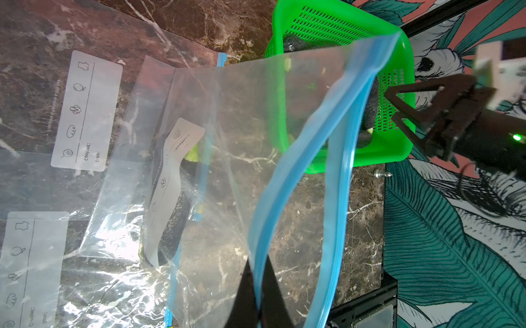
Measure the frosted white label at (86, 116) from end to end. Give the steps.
Actual span ≈ 13.9 cm
Endpoints: (77, 169), (97, 57)
Apparent span = √((97 - 77)² + (169 - 57)²) = 114 px
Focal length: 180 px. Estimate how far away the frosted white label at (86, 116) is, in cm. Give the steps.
Distance from the camera = focal length × actual span / apparent span = 180 × 13.9 / 114 = 21.9 cm
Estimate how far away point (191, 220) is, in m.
0.291
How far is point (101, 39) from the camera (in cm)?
24.4
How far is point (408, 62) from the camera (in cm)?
42.0
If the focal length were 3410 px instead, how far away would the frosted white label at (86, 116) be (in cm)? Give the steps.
Distance from the camera = focal length × actual span / apparent span = 3410 × 13.9 / 114 = 415.8 cm
